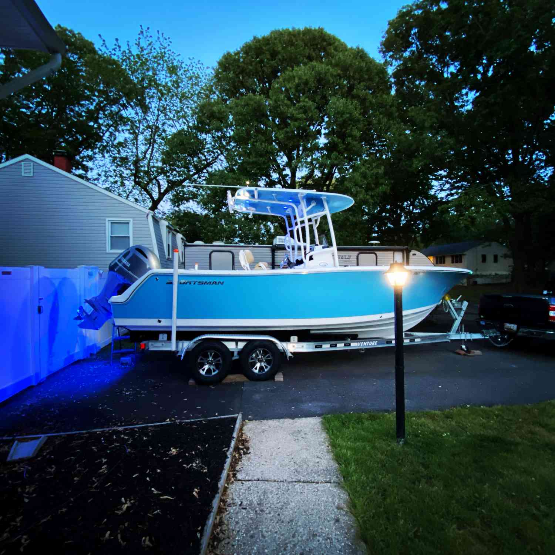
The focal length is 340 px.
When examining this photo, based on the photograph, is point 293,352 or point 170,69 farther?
point 170,69

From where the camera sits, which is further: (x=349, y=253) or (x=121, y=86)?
(x=121, y=86)

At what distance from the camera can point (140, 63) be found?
22.9 m

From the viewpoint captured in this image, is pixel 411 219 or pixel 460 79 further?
pixel 411 219

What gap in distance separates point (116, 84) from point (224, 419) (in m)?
26.3

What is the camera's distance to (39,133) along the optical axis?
22344 mm

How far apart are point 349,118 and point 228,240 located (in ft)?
24.0

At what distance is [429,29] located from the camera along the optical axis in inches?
653

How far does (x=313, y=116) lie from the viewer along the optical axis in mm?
14211

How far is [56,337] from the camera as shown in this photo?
5992 mm

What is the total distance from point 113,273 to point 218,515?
4.24 m

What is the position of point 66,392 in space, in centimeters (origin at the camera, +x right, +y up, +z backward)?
(-325, -177, -517)

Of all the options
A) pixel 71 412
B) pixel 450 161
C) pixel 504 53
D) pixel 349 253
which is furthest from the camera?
pixel 450 161

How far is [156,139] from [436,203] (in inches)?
731

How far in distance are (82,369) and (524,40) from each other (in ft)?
60.7

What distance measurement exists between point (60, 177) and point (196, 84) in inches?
531

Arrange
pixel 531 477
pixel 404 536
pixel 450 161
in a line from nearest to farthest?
pixel 404 536 → pixel 531 477 → pixel 450 161

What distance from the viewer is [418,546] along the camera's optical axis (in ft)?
6.75

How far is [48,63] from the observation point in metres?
3.01

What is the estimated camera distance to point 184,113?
72.1 feet

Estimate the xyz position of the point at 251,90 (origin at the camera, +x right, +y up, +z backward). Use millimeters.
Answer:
(-1307, 9238, -16562)

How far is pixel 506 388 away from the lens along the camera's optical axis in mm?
4988

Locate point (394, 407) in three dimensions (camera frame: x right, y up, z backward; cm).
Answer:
(150, -167, -430)
